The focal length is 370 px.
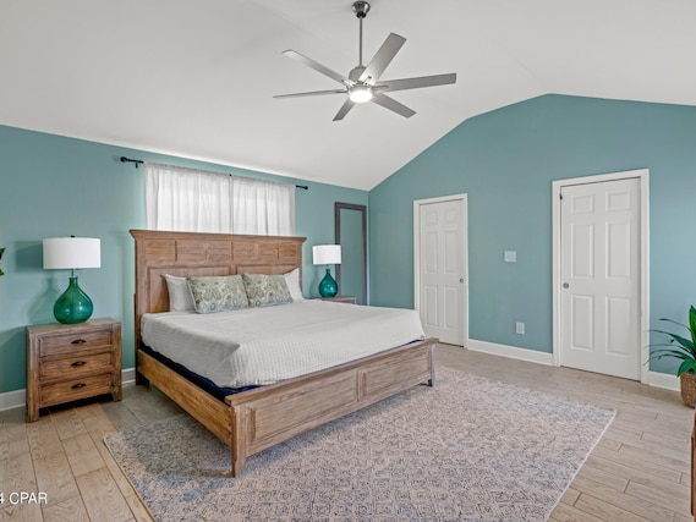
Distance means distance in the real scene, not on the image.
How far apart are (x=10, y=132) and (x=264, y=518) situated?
12.1ft

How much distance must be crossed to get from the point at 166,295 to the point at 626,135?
4.93 meters

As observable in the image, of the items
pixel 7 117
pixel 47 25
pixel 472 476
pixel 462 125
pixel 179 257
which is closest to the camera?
pixel 472 476

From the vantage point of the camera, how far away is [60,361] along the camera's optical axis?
2.98 meters

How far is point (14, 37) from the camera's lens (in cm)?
250

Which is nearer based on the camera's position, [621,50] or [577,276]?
[621,50]

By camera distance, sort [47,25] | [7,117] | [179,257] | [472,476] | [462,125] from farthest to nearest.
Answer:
[462,125] > [179,257] > [7,117] > [47,25] > [472,476]

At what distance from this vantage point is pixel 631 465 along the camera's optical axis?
2.19 meters

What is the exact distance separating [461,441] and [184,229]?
348 cm

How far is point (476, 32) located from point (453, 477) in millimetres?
3219

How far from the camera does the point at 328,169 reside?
5256 mm

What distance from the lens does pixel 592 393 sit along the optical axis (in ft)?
10.9

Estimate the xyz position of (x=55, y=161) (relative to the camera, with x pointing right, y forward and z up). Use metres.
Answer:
(-2.66, 3.35, 0.90)

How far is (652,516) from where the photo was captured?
1766 millimetres

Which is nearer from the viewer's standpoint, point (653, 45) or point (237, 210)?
point (653, 45)

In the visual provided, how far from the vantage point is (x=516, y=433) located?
101 inches

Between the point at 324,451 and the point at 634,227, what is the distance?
3.58m

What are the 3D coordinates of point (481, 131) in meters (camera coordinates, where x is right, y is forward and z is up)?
(1.74, 4.77, 1.70)

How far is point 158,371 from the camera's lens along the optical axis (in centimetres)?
308

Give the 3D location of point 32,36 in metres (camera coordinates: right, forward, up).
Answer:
(-2.15, 2.52, 1.54)

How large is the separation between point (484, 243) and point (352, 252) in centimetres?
213

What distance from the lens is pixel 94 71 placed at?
2.87 meters

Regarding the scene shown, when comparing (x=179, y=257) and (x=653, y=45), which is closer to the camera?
(x=653, y=45)
